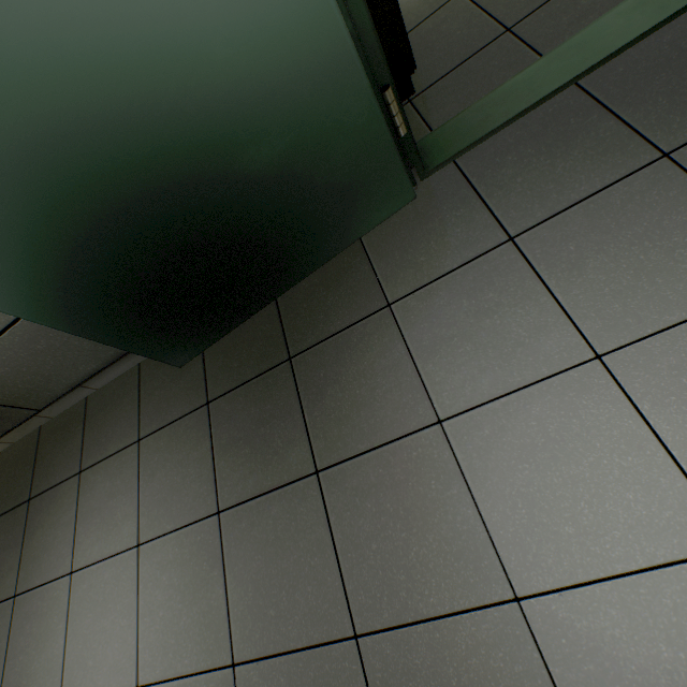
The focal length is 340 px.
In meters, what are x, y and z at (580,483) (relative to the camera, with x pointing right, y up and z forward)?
(0.64, -0.38, 0.93)

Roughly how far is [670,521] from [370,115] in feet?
4.57

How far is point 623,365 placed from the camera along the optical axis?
3.19 ft

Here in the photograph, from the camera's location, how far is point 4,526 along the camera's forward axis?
2.15 meters

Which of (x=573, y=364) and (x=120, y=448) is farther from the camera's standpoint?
(x=120, y=448)

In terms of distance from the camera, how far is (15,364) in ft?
5.90

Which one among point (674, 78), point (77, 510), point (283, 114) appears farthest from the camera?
point (77, 510)

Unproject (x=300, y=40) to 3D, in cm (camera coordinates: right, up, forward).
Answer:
(-11, 79, 90)

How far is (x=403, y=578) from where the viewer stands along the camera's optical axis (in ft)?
3.45

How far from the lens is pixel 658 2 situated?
49.2 inches

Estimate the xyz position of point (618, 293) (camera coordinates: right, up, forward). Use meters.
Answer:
(0.83, 0.15, 1.03)

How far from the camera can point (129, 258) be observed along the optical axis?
3.98 feet

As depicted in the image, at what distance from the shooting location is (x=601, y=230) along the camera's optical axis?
1.11m

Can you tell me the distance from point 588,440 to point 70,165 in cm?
161

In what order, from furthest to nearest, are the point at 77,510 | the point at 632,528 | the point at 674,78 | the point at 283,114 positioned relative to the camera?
the point at 77,510
the point at 674,78
the point at 283,114
the point at 632,528

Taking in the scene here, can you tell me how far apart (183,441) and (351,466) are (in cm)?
92

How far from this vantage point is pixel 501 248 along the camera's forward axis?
4.10 feet

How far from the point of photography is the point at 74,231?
42.3 inches

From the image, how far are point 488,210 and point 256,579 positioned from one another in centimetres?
164

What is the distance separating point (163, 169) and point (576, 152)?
1402mm

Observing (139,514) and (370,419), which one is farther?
(139,514)

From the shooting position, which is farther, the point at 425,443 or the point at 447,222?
the point at 447,222

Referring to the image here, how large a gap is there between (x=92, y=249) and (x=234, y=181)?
20.6 inches
